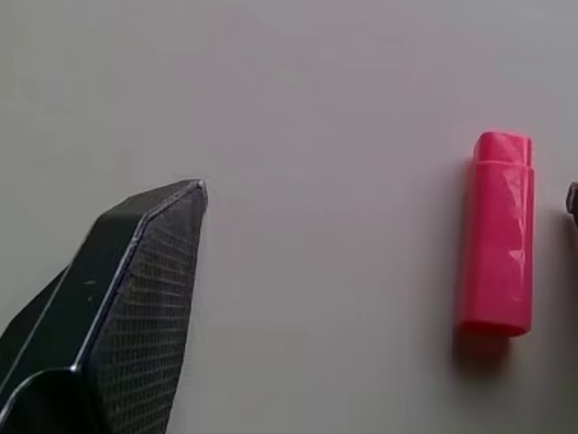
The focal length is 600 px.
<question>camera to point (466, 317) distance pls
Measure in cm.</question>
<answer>9.3 centimeters</answer>
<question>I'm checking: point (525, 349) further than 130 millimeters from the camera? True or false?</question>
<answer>False</answer>
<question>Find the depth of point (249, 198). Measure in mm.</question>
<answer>105 millimeters</answer>
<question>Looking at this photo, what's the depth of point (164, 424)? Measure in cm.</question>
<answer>7.9 centimeters</answer>
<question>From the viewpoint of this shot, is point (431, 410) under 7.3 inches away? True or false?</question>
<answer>True</answer>
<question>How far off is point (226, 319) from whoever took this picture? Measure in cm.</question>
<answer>9.7 centimeters</answer>
